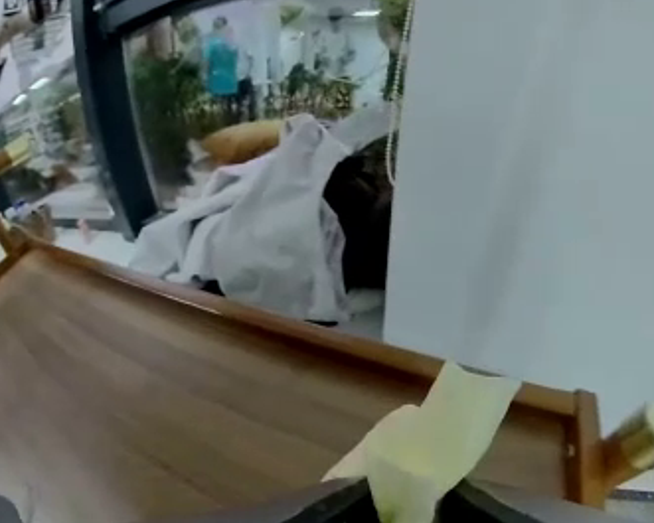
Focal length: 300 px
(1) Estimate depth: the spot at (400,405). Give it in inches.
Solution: The spot at (400,405) sits 4.9 inches from the camera.
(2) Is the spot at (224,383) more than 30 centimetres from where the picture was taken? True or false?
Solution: false
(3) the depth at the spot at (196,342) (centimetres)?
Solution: From where the picture was taken, the spot at (196,342) is about 18.1 centimetres away.
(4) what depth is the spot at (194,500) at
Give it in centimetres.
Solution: The spot at (194,500) appears at a camera distance of 10.4 centimetres.
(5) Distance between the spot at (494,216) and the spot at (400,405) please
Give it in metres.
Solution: The distance of the spot at (494,216) from the spot at (400,405) is about 0.226 metres.
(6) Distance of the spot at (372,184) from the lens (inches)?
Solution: The spot at (372,184) has a depth from the camera of 23.0 inches.
